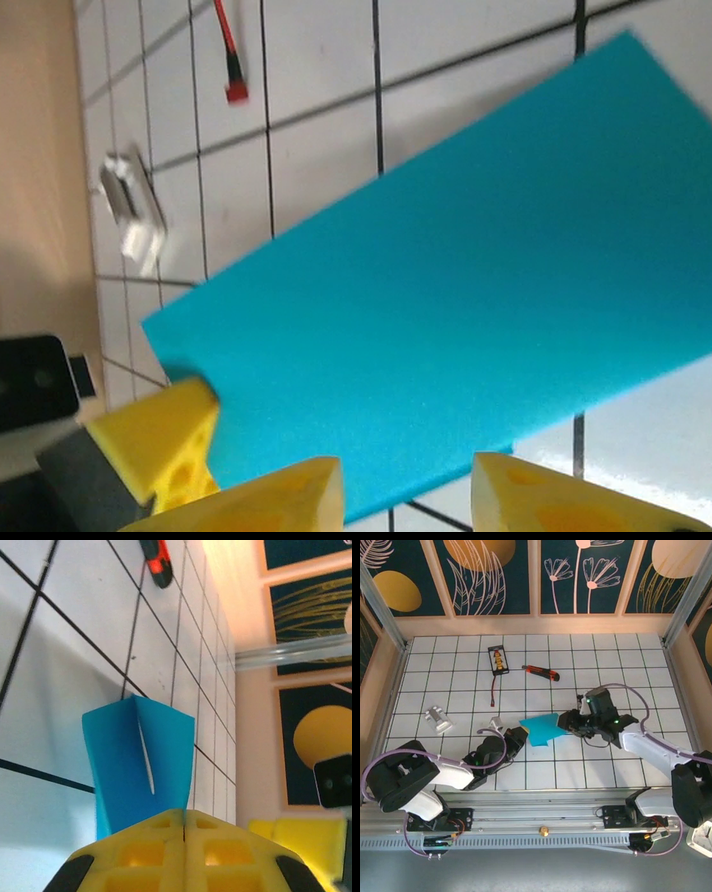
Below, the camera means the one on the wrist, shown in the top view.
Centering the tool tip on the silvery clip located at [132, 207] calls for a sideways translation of 9.4in to the left.
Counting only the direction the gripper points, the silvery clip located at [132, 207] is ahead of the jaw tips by 14.6in.
